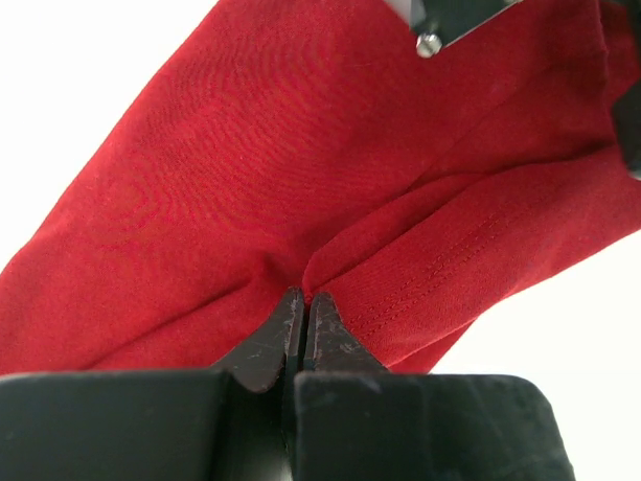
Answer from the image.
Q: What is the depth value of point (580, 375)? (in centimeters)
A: 22.8
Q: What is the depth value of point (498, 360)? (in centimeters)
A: 22.2
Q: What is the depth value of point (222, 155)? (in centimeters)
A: 17.5
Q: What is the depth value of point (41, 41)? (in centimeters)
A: 17.7
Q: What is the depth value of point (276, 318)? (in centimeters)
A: 11.1
